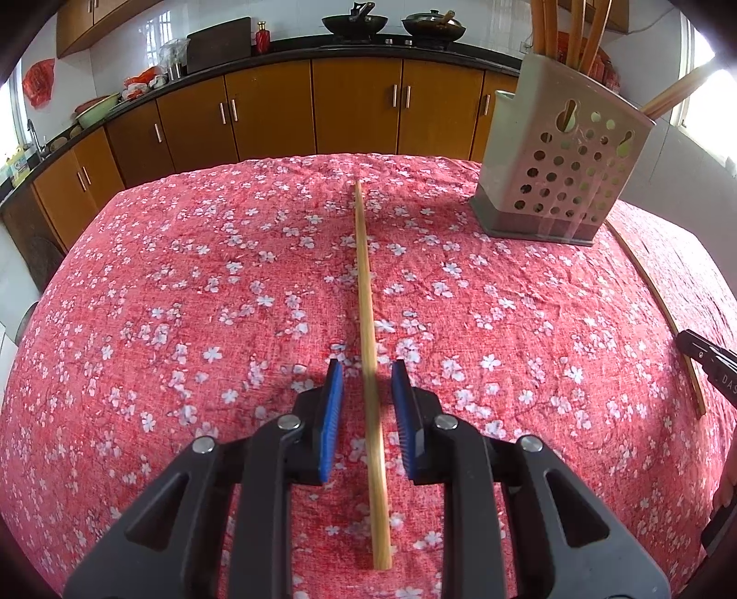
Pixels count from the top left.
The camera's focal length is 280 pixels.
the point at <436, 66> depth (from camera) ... 86.7 cm
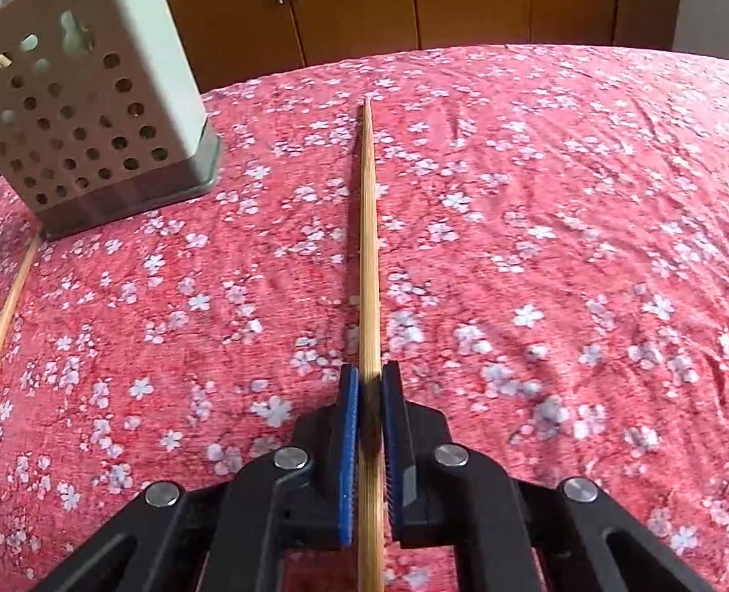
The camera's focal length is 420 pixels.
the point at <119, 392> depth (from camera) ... 14.2 cm
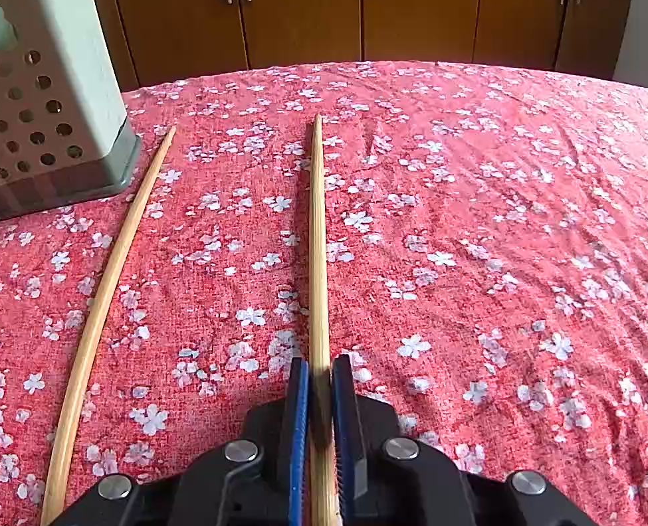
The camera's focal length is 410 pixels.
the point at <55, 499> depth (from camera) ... 9.4 cm
